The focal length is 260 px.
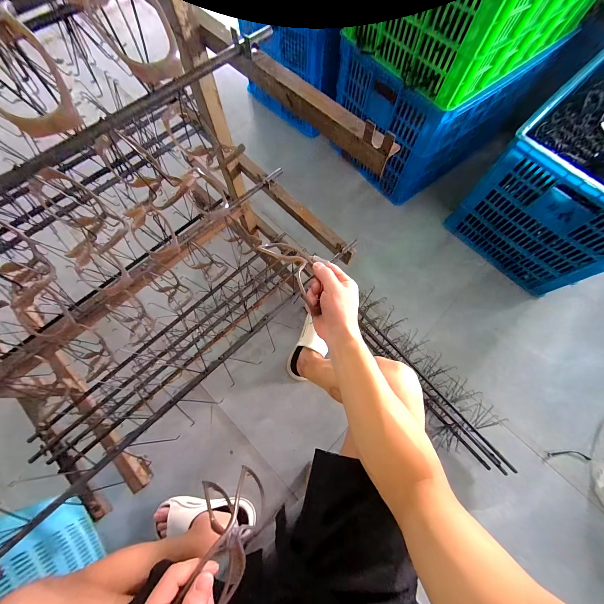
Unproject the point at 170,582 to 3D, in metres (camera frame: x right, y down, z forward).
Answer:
(-0.132, 0.280, 0.258)

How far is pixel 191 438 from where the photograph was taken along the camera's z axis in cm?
78.3

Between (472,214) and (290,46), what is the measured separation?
34.30 inches

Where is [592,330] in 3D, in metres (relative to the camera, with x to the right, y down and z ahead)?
(1.150, 0.114, 1.024)

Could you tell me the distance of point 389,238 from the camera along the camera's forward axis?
1063mm

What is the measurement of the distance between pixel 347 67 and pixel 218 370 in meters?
1.089

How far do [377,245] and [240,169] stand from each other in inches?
26.06

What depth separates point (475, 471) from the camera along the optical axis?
0.756m

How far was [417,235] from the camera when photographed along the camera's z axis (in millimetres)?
1034

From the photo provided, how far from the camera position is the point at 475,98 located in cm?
75.7

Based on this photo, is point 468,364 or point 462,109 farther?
point 468,364

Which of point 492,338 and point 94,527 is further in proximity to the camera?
point 492,338

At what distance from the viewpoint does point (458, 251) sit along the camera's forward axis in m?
1.012

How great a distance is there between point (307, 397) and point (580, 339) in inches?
44.77

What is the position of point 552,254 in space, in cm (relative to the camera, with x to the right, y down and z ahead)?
(79.8, -15.3, 82.3)

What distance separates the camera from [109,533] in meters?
0.672

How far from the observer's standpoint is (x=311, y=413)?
80.3 cm

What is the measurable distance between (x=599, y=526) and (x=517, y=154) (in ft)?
3.545

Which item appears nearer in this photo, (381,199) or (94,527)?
(94,527)

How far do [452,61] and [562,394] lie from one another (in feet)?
3.410

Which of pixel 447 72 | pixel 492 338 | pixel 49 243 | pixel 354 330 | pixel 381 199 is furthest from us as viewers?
pixel 381 199

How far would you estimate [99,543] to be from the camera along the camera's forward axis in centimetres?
64.8

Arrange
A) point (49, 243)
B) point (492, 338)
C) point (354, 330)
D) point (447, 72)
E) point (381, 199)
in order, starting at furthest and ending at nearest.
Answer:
point (381, 199) → point (492, 338) → point (447, 72) → point (49, 243) → point (354, 330)
